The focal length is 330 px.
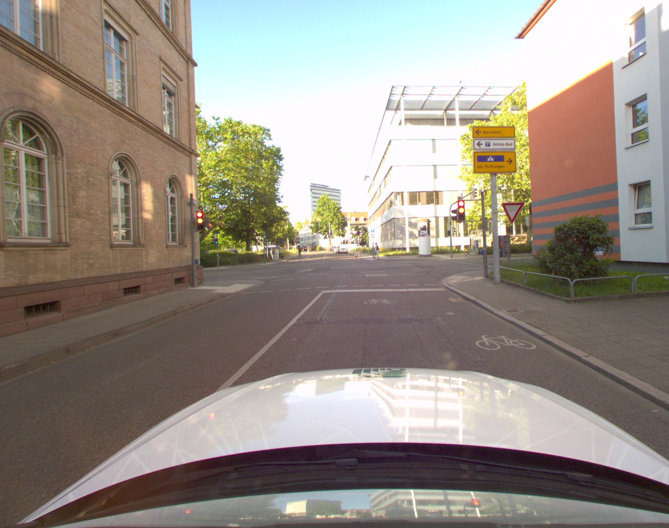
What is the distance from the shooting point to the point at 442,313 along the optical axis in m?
7.19

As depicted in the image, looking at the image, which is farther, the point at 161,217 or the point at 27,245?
the point at 161,217

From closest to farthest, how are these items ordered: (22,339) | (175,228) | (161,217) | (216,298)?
(22,339)
(216,298)
(161,217)
(175,228)

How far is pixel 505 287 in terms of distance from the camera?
380 inches

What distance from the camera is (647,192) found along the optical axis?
967 cm

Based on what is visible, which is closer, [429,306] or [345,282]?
[429,306]

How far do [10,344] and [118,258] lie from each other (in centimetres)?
436

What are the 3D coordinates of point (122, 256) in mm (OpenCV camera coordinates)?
(-6245, -269, 10727)

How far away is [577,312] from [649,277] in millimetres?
3598

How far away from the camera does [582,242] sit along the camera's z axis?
7.86 meters

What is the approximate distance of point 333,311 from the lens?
7.85 metres

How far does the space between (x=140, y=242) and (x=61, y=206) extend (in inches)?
123

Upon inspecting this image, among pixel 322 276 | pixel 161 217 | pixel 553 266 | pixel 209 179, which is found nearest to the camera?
pixel 553 266

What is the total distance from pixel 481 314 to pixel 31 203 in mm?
10380

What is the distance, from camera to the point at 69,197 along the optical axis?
881 centimetres

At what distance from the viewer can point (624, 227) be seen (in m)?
10.3

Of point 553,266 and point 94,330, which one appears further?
point 553,266

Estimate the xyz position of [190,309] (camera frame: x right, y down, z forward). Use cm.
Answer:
(-396, 125, 995)

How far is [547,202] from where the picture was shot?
14.5 meters

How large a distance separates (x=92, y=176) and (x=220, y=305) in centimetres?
477

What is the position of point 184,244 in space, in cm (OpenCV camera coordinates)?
(-614, -85, 1462)

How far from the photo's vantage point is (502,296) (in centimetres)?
845

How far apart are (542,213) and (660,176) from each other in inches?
241
